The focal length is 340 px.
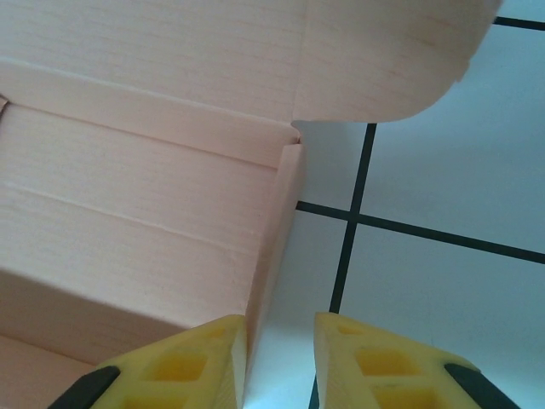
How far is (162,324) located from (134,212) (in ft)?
0.164

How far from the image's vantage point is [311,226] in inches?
5.57

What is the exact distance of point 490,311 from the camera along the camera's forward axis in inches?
5.10

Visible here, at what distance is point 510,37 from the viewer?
0.480 ft

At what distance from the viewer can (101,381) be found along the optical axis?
0.197ft

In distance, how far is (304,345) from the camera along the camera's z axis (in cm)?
13.4

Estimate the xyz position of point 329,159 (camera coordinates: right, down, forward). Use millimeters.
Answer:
(25, -21, 145)

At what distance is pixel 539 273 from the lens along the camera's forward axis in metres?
0.130

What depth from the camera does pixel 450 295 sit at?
5.19 inches

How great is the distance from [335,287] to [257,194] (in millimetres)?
51

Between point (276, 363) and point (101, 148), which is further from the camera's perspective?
point (101, 148)

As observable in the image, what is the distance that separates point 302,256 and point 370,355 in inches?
2.78

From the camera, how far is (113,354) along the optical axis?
14.1cm

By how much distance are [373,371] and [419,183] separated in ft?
0.298

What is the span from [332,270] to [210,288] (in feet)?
0.168

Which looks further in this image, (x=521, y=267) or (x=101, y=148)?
(x=101, y=148)

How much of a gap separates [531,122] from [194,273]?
156mm

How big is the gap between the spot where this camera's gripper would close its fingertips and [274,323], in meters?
0.045

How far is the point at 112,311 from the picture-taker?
0.471 feet

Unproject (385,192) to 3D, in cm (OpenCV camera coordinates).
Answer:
(4.7, -0.6, 14.1)

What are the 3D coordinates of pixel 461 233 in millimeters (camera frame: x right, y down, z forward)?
(77, 10, 135)

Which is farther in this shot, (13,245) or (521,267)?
(13,245)

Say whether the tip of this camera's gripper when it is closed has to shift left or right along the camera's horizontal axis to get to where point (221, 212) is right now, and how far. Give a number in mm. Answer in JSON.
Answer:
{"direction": "left", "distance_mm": 24}

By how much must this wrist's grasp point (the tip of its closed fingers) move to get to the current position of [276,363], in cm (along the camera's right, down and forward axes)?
(0.0, 2.8, 4.1)

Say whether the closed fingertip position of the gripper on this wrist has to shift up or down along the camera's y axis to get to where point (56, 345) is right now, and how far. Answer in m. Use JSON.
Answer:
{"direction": "down", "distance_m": 0.025}
